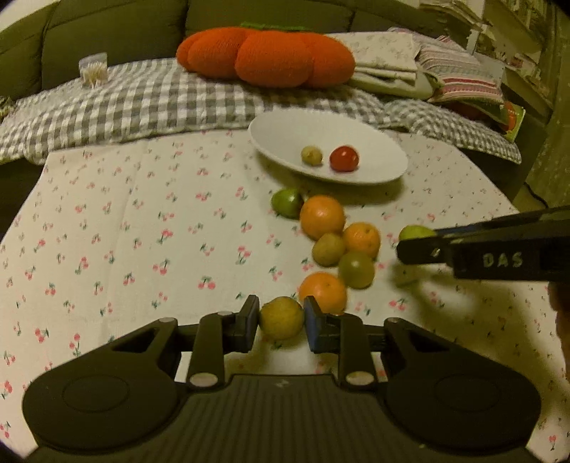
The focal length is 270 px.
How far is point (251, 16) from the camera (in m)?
0.640
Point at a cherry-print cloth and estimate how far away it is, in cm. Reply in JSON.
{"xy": [123, 237], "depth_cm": 22.0}
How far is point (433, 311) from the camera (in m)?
0.197
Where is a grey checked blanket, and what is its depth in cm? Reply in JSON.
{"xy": [147, 98], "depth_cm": 34.1}
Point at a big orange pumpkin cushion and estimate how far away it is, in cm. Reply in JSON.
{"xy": [264, 58], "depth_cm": 33.9}
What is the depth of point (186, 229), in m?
0.236
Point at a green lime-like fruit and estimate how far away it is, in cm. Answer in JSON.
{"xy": [357, 270], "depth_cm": 20.0}
